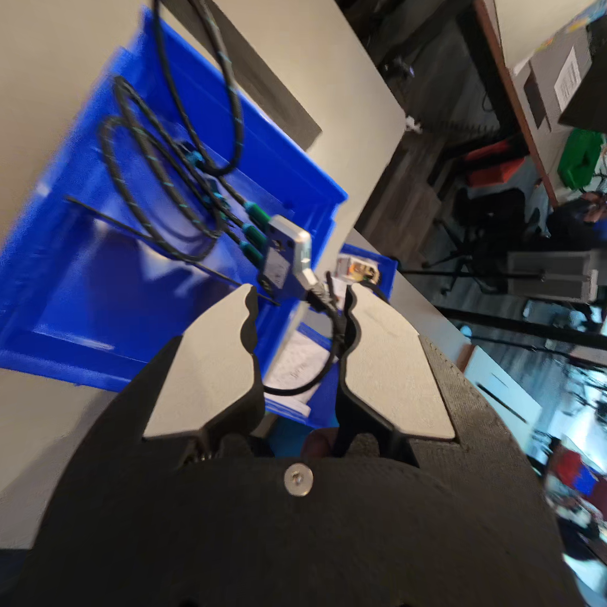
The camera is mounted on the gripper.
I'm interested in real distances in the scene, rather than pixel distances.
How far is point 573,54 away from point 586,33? 0.6 feet
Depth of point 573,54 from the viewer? 4.6 feet
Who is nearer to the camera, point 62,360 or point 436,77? Point 62,360
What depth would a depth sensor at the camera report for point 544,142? 4.6 feet
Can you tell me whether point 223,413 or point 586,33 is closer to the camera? Point 223,413
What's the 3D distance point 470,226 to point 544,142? 2.7 feet
